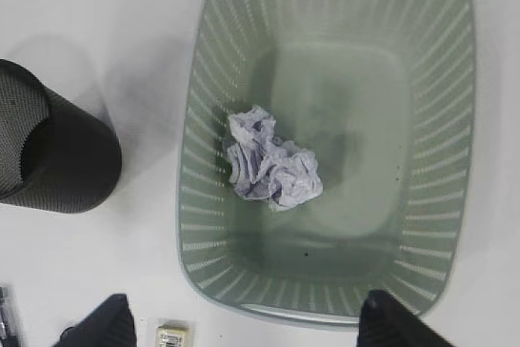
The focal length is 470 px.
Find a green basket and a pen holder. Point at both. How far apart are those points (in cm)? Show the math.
Green basket: at (365, 78), depth ~ 34.2 cm
Pen holder: at (20, 147), depth ~ 36.3 cm
Gap across the image ~ 26.5 cm
Depth gap = 36.3 - 34.2 = 2.1 cm
Total distance = sqrt(gap across the image**2 + depth gap**2) = sqrt(26.5**2 + 2.1**2) = 26.6 cm
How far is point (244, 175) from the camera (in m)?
0.328
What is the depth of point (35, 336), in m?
0.364
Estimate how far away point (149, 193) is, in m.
0.361
